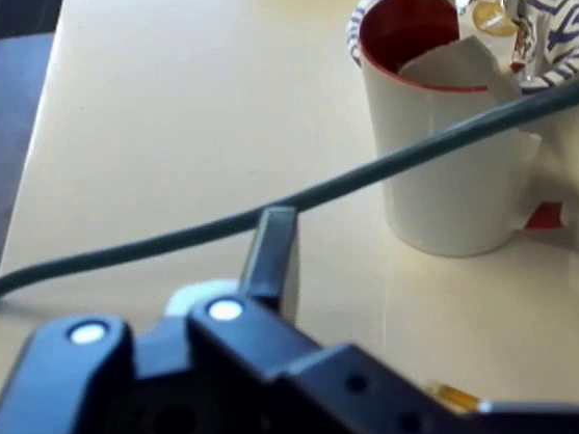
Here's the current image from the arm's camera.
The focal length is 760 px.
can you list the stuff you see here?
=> a gripper, a cable, a mug, a blue and white patterned dish with wrappers, and a pale table.
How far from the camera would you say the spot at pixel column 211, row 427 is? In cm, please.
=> The camera is separated from the spot at pixel column 211, row 427 by 12.1 cm.
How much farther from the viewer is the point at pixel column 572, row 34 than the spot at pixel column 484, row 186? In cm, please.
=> The camera's distance to the point at pixel column 572, row 34 is greater than its distance to the spot at pixel column 484, row 186 by 10.6 cm.
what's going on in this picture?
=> a dark robot gripper is reaching over a pale table, with a blue-grey cable running across the view and a white mug with a red inside nearby.
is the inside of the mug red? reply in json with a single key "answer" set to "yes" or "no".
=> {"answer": "yes"}
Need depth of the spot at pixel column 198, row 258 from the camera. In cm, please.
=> Relative to the camera, the spot at pixel column 198, row 258 sits at a depth of 38.5 cm.
